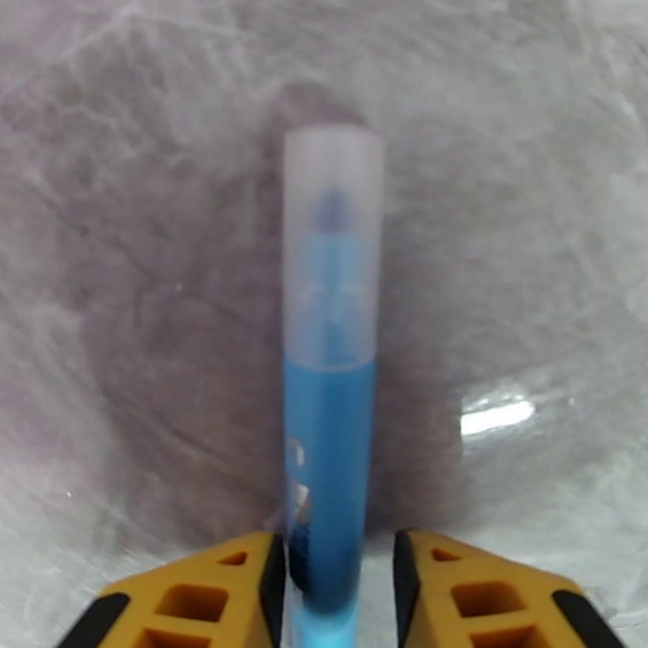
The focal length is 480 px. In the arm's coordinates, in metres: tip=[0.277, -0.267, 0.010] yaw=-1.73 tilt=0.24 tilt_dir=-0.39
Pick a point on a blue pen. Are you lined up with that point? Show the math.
Blue pen: at (329, 455)
Going straight down, the gripper lands at: (355, 547)
Offset right in the picture: about -0.006 m
Offset up in the picture: about 0.028 m
Picture right, in the arm's axes = (cos(yaw), sin(yaw)) = (cos(-1.73), sin(-1.73)) = (-0.159, -0.987)
Picture up, in the arm's axes = (-sin(yaw), cos(yaw)) = (0.987, -0.159)
Move = offset right * picture right + offset up * picture up = -0.006 * (-0.159, -0.987) + 0.028 * (0.987, -0.159) = (0.029, 0.001) m
Goal = tip + move = (0.277, -0.267) + (0.029, 0.001) = (0.306, -0.266) m
Distance to move = sqrt(0.029^2 + 0.001^2) = 0.029 m
Lined up (within 0.02 m)? 0.029 >= 0.02, so no
